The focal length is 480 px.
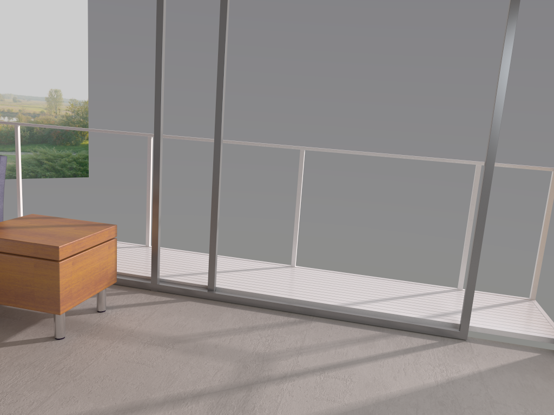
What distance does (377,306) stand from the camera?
10.8ft

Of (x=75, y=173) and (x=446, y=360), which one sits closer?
(x=446, y=360)

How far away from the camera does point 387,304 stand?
11.0ft

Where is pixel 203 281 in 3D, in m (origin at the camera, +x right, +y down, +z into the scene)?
(-0.54, 0.55, 3.55)

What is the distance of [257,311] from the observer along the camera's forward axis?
3.27m

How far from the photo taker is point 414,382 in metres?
2.51

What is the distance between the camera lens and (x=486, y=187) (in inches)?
112

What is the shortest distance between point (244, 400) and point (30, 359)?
115 centimetres

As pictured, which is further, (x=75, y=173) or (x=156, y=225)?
(x=75, y=173)

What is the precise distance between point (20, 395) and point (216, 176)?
66.9 inches

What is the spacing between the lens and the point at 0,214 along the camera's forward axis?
3155 mm

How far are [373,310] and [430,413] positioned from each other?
3.33ft

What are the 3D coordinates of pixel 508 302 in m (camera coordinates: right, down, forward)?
(1.72, 0.71, 3.56)

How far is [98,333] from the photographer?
2.80 m

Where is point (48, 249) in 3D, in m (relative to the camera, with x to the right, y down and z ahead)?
(-1.21, 0.22, 2.54)

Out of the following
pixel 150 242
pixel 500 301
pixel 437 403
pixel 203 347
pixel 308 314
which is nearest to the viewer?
pixel 437 403

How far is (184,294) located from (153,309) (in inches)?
11.9

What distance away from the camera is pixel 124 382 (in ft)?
7.63

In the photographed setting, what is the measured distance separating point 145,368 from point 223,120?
64.1 inches

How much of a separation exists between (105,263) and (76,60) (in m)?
21.8

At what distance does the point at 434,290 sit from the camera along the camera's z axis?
3695 mm

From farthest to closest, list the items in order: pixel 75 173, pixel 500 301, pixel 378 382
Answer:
pixel 75 173 > pixel 500 301 > pixel 378 382

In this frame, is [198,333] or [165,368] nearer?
[165,368]
